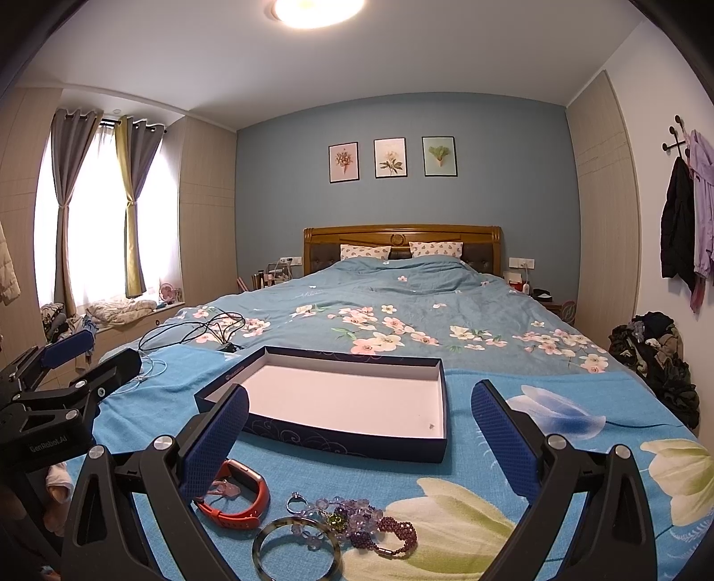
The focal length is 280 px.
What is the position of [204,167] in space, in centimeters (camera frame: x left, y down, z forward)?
(158.6, -146.5, 222.3)

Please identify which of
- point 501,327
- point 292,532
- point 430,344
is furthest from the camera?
point 501,327

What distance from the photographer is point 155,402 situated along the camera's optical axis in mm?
306

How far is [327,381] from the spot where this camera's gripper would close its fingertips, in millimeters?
285

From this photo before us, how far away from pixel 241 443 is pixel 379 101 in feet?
9.355

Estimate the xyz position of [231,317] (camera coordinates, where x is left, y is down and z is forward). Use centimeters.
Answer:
(55.5, 3.6, 110.7)

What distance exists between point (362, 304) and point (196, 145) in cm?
252.9

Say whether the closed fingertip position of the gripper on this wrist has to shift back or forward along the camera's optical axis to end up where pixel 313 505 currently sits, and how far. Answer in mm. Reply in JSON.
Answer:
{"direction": "forward", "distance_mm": 48}

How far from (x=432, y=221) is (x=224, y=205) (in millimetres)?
2180

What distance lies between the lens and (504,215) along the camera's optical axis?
205.9cm

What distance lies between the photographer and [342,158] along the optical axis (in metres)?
2.333

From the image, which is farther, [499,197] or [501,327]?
[499,197]

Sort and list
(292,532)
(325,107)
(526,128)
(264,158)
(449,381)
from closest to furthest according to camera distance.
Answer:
(292,532) < (449,381) < (526,128) < (325,107) < (264,158)

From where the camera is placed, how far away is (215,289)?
8.619ft

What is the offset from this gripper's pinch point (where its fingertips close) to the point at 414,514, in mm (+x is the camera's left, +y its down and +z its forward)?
(-44, 126, 41)

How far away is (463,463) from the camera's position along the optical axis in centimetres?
22.1

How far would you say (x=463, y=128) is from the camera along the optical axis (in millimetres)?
1956

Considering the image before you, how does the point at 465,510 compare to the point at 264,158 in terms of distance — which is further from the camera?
the point at 264,158

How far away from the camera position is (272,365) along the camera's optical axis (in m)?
0.450

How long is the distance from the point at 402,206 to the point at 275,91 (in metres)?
1.647

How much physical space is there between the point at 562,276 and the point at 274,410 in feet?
8.683

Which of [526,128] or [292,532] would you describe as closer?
[292,532]

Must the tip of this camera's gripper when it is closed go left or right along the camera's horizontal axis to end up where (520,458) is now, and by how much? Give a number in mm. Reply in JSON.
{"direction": "right", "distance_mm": 50}

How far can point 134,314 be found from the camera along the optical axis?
5.487 feet

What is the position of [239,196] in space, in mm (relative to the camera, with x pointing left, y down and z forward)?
(1359, -1286, 2733)

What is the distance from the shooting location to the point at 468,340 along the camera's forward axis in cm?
80.0

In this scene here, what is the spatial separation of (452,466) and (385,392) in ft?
0.517
